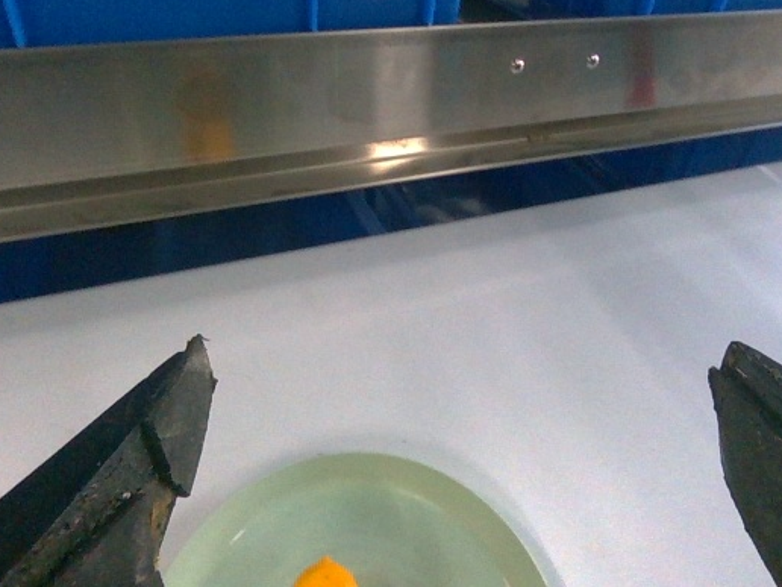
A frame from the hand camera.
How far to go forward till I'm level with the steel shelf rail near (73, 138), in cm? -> Approx. 21.0cm.
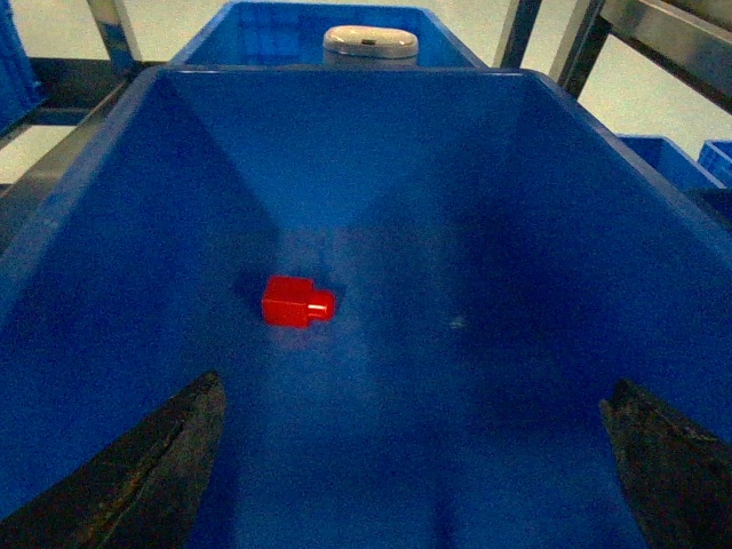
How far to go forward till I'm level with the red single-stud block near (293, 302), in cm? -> Approx. 24.7cm.
